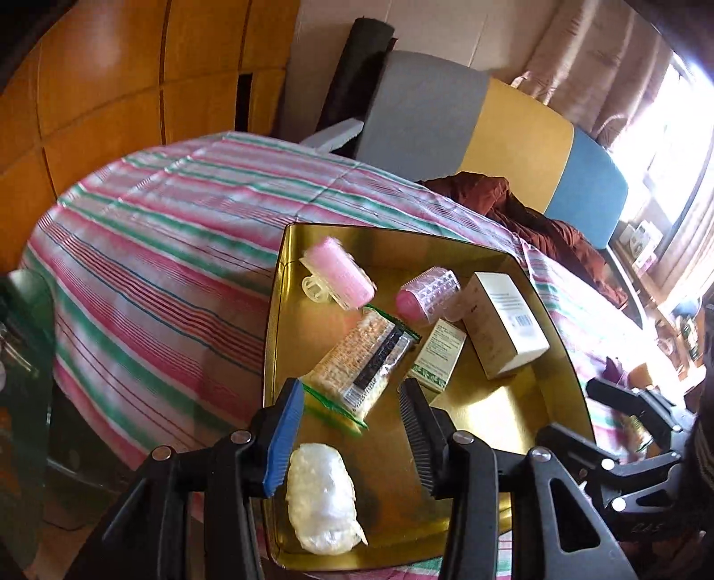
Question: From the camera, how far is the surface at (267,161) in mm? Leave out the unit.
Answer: 448

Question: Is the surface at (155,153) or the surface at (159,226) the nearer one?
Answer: surface at (159,226)

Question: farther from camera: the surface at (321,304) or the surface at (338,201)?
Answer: surface at (338,201)

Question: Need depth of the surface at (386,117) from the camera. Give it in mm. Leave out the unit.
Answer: 801

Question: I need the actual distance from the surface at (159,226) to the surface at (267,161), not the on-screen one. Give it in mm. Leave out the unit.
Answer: 252

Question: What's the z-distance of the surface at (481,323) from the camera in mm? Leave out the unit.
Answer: 246

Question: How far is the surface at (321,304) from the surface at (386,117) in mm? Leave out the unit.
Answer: 891

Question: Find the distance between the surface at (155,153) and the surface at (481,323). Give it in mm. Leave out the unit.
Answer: 720

